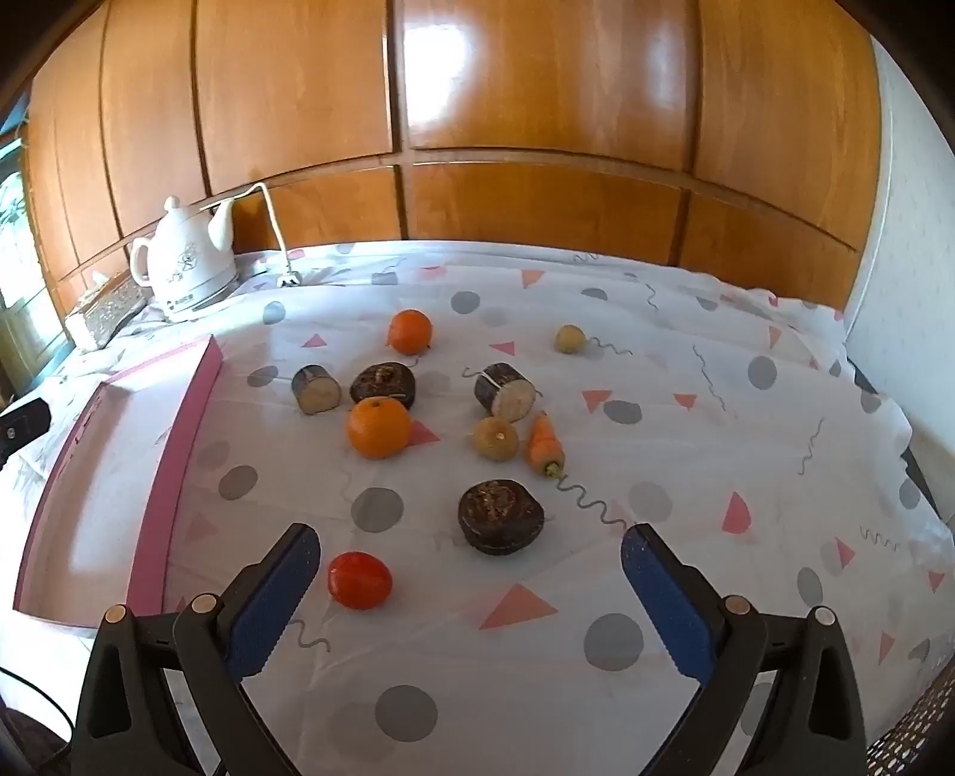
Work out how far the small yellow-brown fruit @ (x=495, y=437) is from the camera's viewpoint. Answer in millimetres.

It's about 221mm away.

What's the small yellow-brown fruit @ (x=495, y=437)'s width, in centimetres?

Around 2.9cm, I'd say.

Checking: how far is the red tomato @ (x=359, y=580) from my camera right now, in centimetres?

About 14.8cm.

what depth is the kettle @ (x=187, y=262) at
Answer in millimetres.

The camera is 381mm from the kettle @ (x=187, y=262).

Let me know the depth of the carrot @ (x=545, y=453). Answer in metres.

Its depth is about 0.213m.

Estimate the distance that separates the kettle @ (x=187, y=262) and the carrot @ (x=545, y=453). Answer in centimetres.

Straight line: 54.4cm.

